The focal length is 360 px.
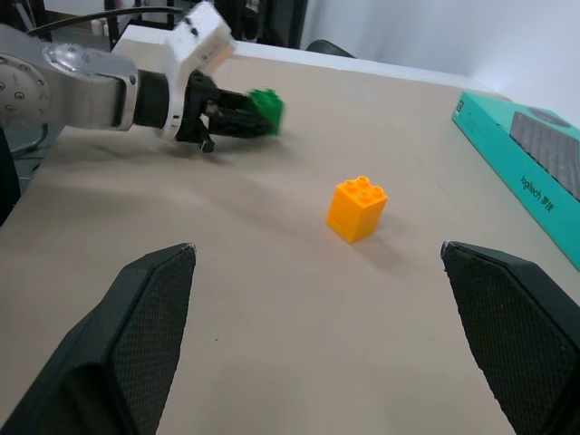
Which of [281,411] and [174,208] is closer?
[281,411]

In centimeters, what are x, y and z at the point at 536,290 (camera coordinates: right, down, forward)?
(4.8, 1.4, 6.8)

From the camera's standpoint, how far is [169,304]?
0.258 ft

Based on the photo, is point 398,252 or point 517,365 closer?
point 517,365

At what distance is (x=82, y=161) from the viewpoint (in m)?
0.30

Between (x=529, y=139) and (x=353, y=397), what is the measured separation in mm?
421

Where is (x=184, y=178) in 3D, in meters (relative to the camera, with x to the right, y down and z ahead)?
(-0.088, -0.033, 0.311)

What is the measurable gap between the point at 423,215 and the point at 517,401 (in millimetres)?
283

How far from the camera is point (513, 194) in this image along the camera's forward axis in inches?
16.00

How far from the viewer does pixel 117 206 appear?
0.27m

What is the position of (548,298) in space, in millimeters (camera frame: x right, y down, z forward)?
(49, 15, 66)

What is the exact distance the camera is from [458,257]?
9.2 cm

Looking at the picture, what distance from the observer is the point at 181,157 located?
0.34m

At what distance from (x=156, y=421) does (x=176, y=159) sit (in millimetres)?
287

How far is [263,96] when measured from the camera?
371 mm

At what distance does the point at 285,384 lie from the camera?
0.604ft

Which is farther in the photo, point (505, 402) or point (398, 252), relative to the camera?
point (398, 252)

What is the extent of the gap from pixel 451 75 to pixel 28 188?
84.0cm

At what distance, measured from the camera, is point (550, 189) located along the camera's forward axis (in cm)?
35.8

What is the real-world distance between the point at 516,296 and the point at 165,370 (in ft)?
0.24

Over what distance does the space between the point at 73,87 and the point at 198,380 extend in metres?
0.23

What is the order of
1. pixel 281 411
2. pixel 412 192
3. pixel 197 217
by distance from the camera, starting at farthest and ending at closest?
pixel 412 192 > pixel 197 217 > pixel 281 411

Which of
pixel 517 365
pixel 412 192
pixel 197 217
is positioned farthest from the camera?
pixel 412 192
